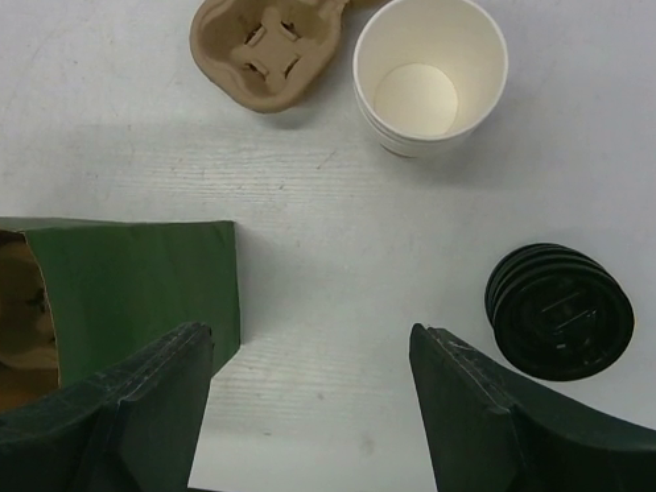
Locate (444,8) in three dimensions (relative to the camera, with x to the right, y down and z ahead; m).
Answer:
(0.070, -0.143, 0.310)

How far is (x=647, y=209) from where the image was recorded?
428 millimetres

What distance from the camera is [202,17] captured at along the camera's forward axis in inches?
15.44

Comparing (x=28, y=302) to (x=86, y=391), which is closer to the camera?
(x=86, y=391)

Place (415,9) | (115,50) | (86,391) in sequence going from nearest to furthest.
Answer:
(86,391) → (415,9) → (115,50)

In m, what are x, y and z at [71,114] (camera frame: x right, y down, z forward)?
(-0.235, -0.121, 0.463)

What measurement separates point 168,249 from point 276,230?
16.3 centimetres

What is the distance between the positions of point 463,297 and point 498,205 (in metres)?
0.082

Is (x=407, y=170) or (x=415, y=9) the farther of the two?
(x=407, y=170)

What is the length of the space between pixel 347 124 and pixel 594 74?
0.207 meters

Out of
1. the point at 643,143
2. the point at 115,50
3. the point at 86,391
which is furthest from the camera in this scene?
the point at 115,50

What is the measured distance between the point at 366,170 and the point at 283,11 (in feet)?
0.485

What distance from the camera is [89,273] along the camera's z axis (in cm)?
21.2

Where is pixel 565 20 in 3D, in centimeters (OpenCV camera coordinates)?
(19.7, -18.8, 42.9)

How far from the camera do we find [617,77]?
0.427 m

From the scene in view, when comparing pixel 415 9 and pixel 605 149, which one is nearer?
pixel 415 9

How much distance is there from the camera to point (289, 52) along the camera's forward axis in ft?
1.407

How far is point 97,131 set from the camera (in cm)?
46.2

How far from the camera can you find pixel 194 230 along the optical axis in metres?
0.347

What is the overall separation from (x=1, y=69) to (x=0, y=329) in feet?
0.790

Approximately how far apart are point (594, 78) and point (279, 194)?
0.918 feet

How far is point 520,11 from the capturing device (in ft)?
1.416

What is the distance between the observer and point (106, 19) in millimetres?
459
